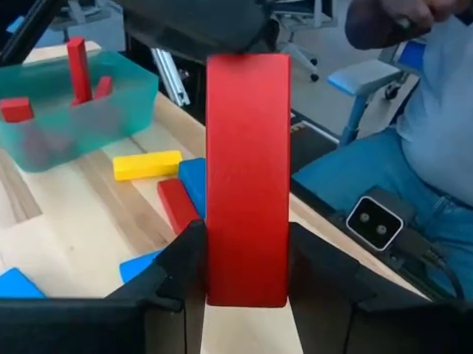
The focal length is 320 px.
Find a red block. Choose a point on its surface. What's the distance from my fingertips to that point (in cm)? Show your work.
Where the fingertips would meet: at (244, 234), depth ≈ 11.0 cm
Red block: at (247, 175), depth ≈ 9.5 cm
Forward = object depth - fingertip depth = 9.5 - 11.0 = -1.5 cm
Right of the fingertips ≈ 0.0 cm
Down from the fingertips ≈ -2.0 cm
Total distance = sqrt(forward^2 + right^2 + down^2) = sqrt((-1.5)^2 + 0.0^2 + (-2.0)^2) = 2.5 cm
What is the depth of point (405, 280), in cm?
29.5
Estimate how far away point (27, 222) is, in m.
0.29
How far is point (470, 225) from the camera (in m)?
0.63
